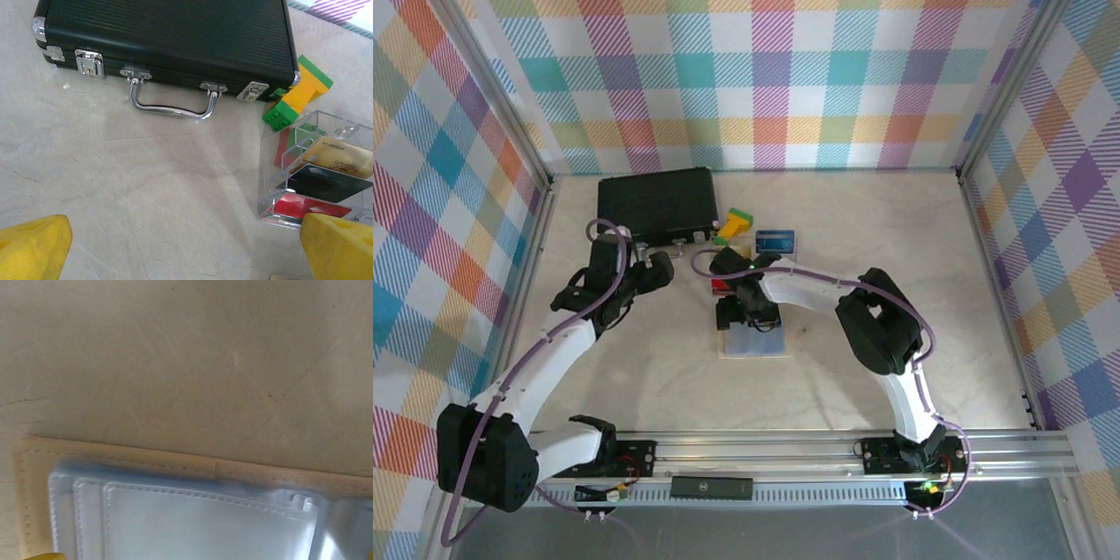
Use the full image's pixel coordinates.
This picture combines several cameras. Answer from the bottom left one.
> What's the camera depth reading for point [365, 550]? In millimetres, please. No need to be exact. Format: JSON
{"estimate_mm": 87}
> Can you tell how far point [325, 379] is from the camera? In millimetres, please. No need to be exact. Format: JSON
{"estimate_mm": 81}
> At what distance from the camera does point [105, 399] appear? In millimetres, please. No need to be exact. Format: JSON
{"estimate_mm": 94}
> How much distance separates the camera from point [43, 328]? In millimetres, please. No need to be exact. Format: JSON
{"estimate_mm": 92}
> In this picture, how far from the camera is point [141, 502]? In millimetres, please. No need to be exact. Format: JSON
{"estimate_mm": 98}
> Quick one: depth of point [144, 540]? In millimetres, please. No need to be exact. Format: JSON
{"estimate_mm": 102}
